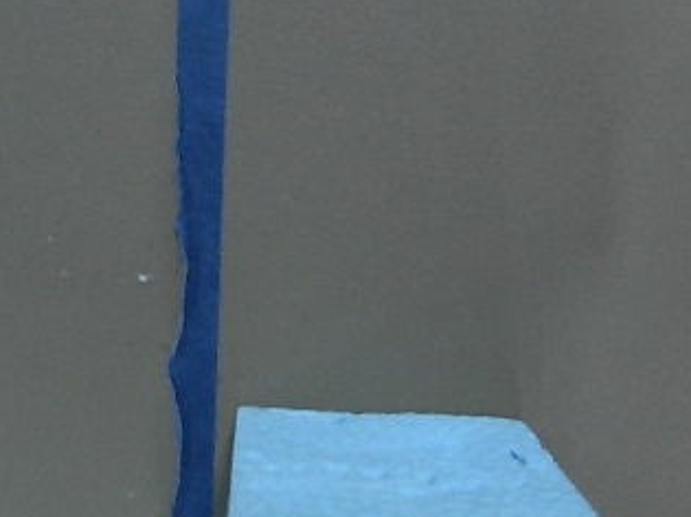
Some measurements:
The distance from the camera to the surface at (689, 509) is 221 mm.
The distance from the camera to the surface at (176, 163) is 198 mm.
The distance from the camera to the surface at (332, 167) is 201 mm.
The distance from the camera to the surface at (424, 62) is 199 mm.
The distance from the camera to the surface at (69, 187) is 197 mm.
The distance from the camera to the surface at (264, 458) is 182 mm.
